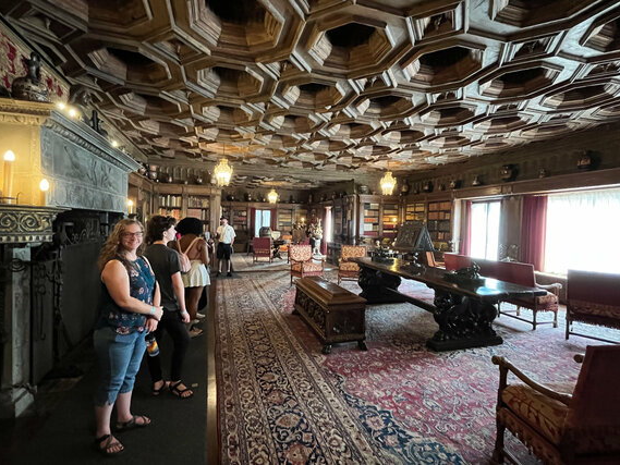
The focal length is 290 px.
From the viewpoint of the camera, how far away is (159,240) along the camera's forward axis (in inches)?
94.7

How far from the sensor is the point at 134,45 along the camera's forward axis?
9.30ft

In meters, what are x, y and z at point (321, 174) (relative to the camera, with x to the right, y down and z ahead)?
(0.40, -1.96, 10.00)

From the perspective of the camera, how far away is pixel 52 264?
254cm

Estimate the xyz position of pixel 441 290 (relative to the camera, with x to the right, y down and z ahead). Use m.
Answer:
(1.66, 0.73, 3.73)

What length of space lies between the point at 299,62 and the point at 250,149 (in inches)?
165

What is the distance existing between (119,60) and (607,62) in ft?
17.8

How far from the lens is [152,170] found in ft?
23.8

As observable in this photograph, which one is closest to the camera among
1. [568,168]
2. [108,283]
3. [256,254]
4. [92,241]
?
[108,283]

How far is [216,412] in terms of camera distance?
2.22 metres

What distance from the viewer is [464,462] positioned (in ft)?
5.88

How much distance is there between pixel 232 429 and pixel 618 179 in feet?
22.1

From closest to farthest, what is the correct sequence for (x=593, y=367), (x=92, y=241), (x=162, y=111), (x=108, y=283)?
(x=593, y=367) → (x=108, y=283) → (x=92, y=241) → (x=162, y=111)

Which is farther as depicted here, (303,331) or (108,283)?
(303,331)

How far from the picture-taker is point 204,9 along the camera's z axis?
252cm

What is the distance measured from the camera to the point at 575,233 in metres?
6.05

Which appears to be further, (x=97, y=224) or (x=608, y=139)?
(x=608, y=139)

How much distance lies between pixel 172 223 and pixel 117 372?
3.99ft

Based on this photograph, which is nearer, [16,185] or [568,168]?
[16,185]

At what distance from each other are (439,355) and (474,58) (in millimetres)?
3272

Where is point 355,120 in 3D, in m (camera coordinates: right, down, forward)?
(0.77, -1.91, 5.00)

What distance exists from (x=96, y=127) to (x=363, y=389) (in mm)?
3825

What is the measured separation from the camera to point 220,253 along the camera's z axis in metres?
7.54
